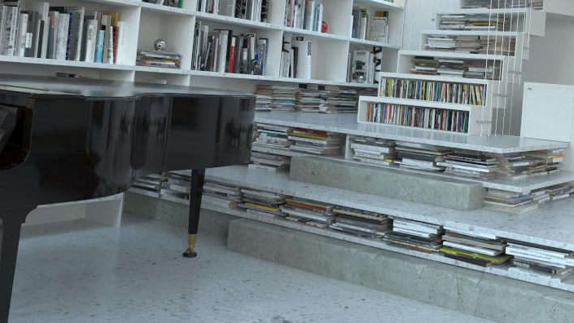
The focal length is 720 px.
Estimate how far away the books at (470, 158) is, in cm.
383.6
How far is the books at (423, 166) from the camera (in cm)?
397.2
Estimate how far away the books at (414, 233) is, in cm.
338.9
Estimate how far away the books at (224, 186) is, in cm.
406.7
